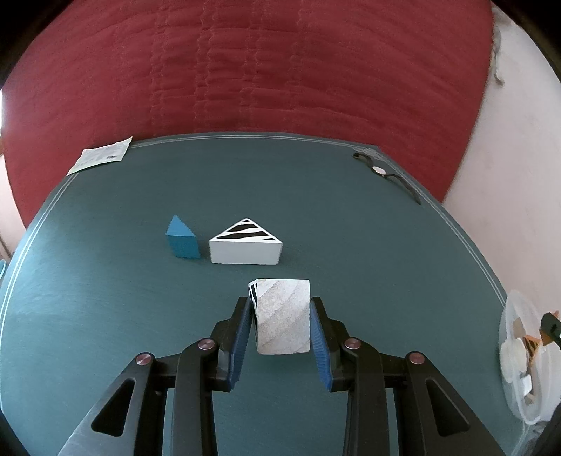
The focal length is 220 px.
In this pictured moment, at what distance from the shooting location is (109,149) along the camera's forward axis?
0.31m

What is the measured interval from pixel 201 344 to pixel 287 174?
0.933 feet

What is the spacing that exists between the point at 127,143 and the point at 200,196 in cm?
28.7

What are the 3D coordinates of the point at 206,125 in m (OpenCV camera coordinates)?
(-0.161, -0.264, 0.398)

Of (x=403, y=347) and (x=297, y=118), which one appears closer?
(x=403, y=347)

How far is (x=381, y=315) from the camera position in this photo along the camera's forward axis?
17.1 cm

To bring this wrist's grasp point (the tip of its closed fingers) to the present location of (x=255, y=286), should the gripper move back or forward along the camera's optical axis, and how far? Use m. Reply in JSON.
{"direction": "back", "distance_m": 0.019}

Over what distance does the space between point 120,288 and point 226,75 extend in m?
0.43

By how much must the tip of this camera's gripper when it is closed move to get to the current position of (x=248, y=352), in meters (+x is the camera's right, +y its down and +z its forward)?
(-0.023, 0.038, 0.006)

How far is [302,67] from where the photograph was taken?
348 mm

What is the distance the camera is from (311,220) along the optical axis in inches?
9.68

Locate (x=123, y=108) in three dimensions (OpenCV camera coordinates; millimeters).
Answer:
(-338, -297, 300)

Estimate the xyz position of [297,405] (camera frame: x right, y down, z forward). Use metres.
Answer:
(0.011, 0.103, 0.114)

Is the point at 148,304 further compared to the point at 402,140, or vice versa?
the point at 402,140

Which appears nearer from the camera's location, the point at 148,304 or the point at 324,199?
the point at 148,304

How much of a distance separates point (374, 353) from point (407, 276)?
0.568 feet

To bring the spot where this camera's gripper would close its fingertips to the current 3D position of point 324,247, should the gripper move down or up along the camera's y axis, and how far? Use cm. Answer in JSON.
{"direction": "up", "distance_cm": 3.4}

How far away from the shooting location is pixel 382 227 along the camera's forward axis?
263 mm

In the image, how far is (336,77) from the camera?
375 mm

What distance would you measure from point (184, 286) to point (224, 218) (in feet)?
0.30

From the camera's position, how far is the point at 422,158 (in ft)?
1.93

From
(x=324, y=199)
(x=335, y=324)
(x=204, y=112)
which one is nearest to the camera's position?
(x=335, y=324)

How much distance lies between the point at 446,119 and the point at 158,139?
86.3 cm

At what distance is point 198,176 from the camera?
27.9 centimetres

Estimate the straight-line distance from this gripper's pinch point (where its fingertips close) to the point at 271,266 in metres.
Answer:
0.06

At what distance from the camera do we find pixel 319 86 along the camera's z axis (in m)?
0.39

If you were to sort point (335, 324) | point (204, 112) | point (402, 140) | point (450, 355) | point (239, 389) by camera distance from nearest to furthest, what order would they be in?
point (335, 324) → point (239, 389) → point (450, 355) → point (204, 112) → point (402, 140)
